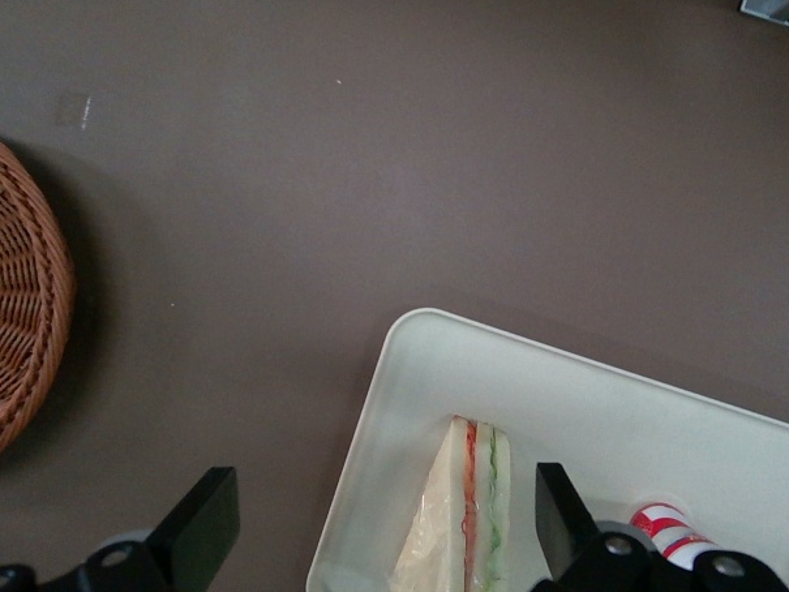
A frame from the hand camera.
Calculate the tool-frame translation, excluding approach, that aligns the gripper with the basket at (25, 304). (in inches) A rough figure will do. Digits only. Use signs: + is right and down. -12, 0
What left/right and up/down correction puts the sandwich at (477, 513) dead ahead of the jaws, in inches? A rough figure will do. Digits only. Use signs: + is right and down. 2, 5
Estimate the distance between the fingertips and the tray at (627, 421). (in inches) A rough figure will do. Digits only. 12
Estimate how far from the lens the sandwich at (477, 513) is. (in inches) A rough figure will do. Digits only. 14
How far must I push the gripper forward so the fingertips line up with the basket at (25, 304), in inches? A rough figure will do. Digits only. 9
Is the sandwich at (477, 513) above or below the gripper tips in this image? below
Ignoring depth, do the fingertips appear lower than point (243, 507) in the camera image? no
